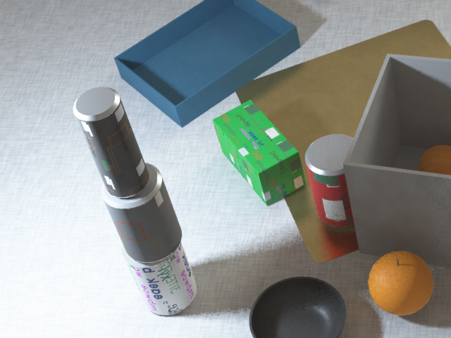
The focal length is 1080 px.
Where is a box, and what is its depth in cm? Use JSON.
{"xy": [259, 152], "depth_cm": 147.2}
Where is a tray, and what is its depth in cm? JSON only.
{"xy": [206, 55], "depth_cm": 174.1}
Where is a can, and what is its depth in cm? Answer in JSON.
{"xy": [146, 220], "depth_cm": 126.4}
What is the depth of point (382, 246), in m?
1.375
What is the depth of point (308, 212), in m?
1.471
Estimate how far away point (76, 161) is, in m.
1.638
